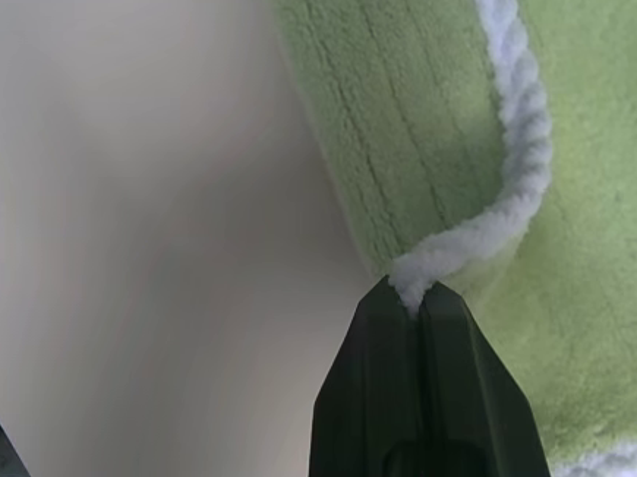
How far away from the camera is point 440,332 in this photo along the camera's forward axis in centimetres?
9.7

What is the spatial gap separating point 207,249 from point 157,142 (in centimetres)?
3.3

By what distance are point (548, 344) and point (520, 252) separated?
0.027 m

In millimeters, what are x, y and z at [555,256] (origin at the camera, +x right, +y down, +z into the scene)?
(66, 5, 155)

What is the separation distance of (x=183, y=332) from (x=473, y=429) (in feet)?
0.363

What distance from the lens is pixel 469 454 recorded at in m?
0.076

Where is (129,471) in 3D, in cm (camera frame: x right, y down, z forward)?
(-5.6, 7.0, 17.4)

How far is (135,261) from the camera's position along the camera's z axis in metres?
0.170

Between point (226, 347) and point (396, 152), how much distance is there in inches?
2.93

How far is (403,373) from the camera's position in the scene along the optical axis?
89 millimetres

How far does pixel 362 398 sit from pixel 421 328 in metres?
0.021

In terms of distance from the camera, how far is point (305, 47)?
163 mm

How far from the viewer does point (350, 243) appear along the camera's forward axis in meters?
0.166

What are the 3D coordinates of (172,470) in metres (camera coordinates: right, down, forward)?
(-0.044, 0.070, 0.173)

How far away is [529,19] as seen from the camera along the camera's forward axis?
154 mm

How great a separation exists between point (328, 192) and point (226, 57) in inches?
1.86

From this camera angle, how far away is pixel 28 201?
0.171 metres

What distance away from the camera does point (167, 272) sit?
0.170 metres
